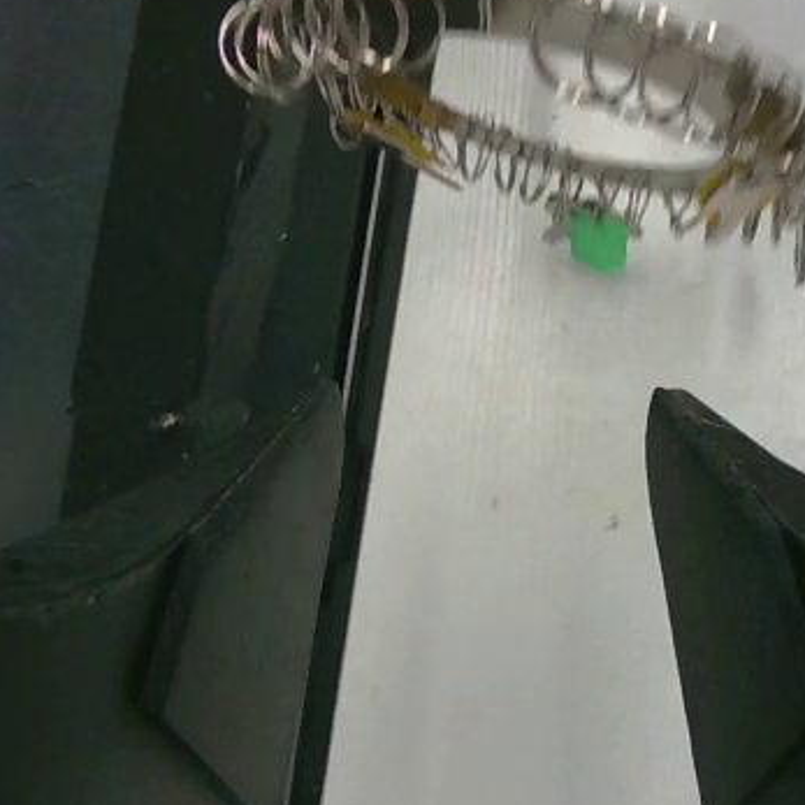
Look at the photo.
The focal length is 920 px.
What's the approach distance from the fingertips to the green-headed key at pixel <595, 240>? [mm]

That'd be 184 mm.

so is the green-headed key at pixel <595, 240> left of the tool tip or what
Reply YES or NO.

NO

